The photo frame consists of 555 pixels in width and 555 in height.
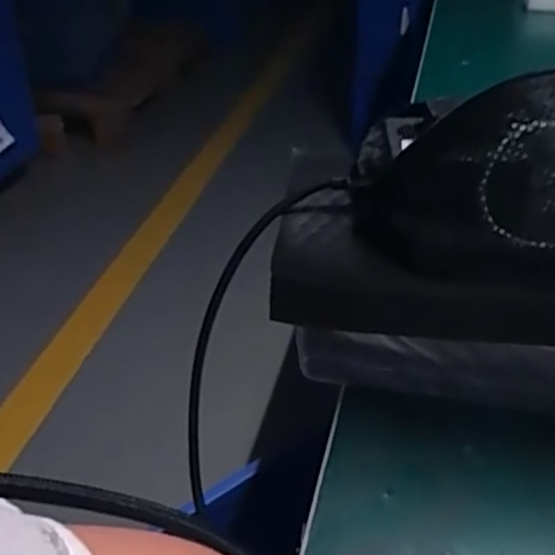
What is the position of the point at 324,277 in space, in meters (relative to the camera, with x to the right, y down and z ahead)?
(0.026, 0.001, 0.369)

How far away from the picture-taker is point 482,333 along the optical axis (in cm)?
36.2

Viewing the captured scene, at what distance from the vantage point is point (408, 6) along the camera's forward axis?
2079 millimetres

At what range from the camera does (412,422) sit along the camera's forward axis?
1.292 ft

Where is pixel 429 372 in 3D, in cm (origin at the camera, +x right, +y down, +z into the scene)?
(9.1, 5.6, 40.1)

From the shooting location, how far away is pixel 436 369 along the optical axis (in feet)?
1.304

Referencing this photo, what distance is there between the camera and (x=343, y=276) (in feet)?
1.214

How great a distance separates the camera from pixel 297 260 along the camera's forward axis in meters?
0.369

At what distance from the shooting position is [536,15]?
3.827ft

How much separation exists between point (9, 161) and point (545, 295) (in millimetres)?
2051

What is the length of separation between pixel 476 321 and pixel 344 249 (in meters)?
0.080

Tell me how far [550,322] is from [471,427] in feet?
0.255

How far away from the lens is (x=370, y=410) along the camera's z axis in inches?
15.80

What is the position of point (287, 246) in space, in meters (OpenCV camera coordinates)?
(0.006, -0.015, 0.371)

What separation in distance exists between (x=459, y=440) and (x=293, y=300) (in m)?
0.123

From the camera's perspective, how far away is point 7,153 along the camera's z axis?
211.0 centimetres
